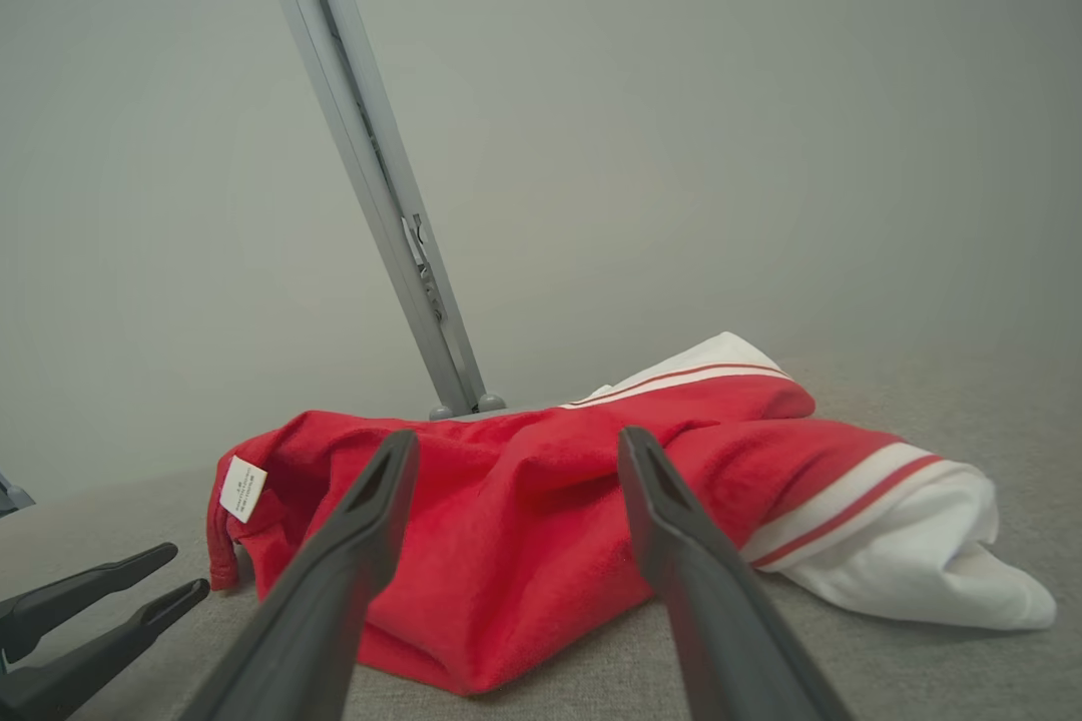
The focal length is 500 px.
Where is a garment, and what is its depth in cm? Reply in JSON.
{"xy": [531, 521], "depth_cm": 21.0}
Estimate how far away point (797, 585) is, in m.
0.188
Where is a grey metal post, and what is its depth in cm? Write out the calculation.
Pixel: (392, 221)
Endpoints: (364, 214), (420, 192)
Size in the image = sqrt((420 - 364)^2 + (214 - 192)^2) = 60 px
Physical size ≈ 7.5 cm
Depth = focal length * physical size / size in the image = 500 * 7.5 / 60 = 62.5 cm
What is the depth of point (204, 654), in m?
0.233
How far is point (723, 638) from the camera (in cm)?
6.3
